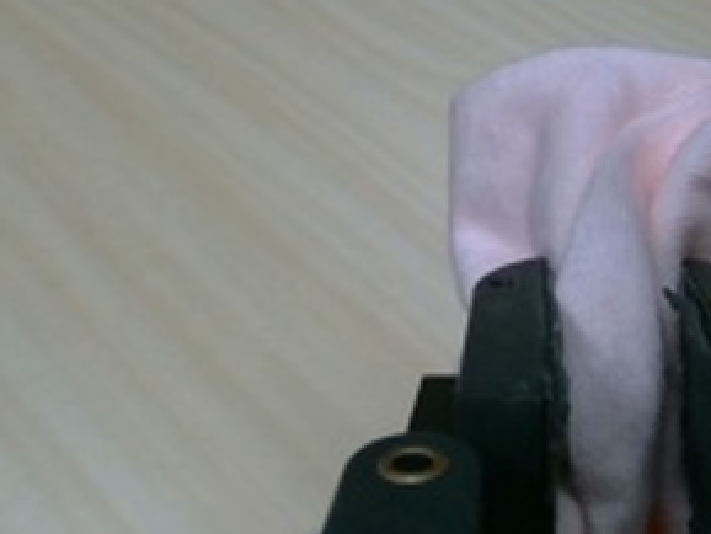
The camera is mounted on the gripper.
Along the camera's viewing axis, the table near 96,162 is 29.7 centimeters out.
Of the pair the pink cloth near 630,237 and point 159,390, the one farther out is point 159,390.
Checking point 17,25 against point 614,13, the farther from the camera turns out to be point 17,25.
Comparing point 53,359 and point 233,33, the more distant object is point 233,33.
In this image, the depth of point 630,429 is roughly 8.4 centimeters.
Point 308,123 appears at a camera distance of 28.2 centimeters.
